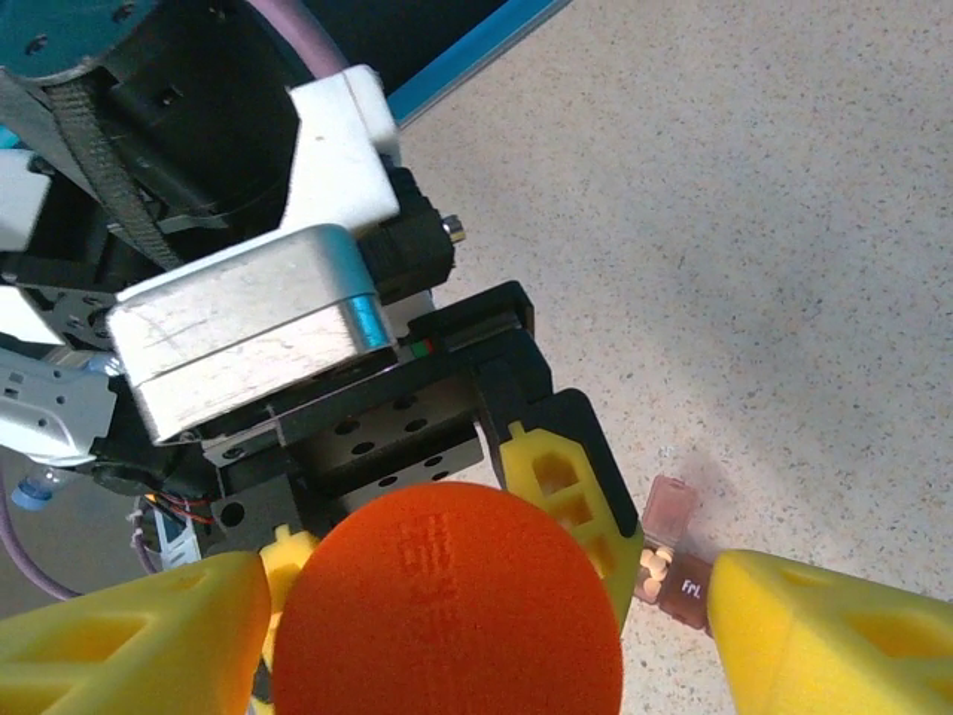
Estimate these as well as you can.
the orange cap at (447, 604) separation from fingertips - 14 mm
